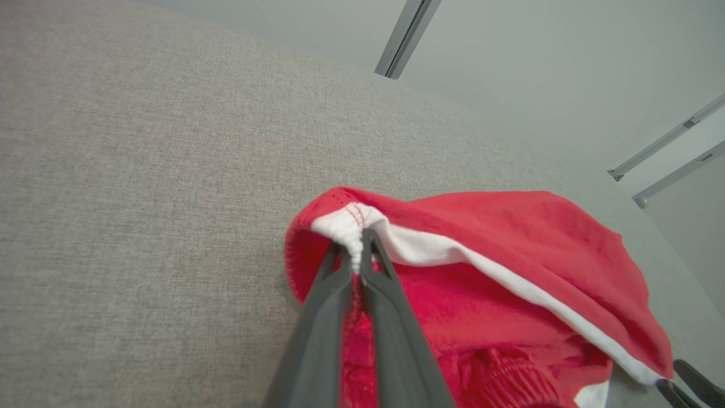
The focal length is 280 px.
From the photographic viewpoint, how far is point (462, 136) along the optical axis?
313 mm

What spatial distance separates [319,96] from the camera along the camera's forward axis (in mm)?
247

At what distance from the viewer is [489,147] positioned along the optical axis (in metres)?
0.326

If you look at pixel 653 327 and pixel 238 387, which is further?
pixel 653 327

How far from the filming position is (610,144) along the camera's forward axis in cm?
92.4

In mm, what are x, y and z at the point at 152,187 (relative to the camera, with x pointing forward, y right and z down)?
(138, -106, -15)

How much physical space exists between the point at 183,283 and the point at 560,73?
908 millimetres

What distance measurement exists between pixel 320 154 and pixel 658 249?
0.506 m

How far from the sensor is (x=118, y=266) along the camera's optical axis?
114 millimetres

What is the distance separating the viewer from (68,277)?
105 mm

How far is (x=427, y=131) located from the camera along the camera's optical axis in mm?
286

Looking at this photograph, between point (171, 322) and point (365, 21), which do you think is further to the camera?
point (365, 21)

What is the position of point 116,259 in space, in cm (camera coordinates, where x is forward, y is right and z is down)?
(11.5, -10.5, 1.8)

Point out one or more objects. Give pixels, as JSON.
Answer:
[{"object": "garment", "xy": [509, 250]}]

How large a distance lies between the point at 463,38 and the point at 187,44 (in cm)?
58.3

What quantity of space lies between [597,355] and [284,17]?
2.140ft

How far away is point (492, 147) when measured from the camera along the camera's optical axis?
33.0 centimetres

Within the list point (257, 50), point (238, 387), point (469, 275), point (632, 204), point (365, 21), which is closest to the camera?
point (238, 387)
